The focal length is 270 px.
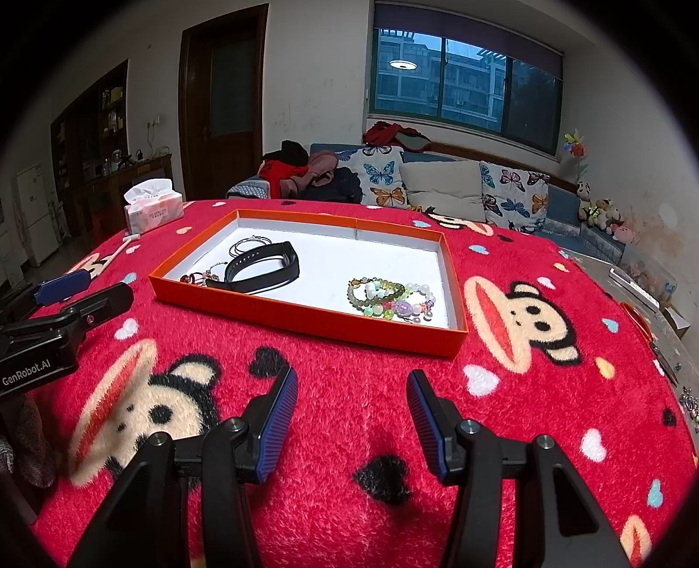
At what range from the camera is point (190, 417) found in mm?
141

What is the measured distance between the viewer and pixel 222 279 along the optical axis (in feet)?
0.878

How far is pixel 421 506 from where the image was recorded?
110 mm

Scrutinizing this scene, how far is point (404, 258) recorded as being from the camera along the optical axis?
324 mm

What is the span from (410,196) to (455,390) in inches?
66.05

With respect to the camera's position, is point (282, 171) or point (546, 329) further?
point (282, 171)

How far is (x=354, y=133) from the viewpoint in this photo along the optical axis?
1.739 metres

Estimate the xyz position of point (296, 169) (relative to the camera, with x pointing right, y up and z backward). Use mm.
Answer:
(-312, 778, -1416)

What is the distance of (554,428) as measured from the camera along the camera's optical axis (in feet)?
0.459

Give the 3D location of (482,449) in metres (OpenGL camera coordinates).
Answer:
(0.038, -0.042, -0.062)

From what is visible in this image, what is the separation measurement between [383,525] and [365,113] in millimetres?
2231

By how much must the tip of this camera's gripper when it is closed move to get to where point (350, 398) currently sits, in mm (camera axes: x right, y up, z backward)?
(-1, -28, -43)

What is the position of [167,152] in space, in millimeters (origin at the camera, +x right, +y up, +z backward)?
(-1737, 1426, -1826)

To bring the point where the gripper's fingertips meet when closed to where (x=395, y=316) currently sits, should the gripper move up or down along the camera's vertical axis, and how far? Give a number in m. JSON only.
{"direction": "up", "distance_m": 0.023}

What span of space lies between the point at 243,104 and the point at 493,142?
91.24 inches

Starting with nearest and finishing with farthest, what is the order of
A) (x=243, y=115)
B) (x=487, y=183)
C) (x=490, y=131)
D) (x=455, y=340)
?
(x=455, y=340) → (x=487, y=183) → (x=243, y=115) → (x=490, y=131)

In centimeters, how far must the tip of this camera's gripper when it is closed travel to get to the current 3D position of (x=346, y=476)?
5.9

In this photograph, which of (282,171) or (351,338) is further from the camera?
(282,171)

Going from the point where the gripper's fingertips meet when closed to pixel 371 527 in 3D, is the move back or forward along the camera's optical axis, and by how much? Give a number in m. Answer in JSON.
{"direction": "back", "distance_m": 0.029}

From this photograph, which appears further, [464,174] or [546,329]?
[464,174]

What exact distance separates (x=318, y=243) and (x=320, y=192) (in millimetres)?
1234

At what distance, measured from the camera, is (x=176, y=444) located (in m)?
0.064

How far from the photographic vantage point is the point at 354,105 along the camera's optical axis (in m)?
1.605

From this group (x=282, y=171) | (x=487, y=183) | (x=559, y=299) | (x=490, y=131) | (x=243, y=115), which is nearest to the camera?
(x=559, y=299)

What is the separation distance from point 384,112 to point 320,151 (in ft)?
3.526

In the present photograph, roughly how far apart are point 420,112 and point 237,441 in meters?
2.853

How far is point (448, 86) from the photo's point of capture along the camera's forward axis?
1.867m
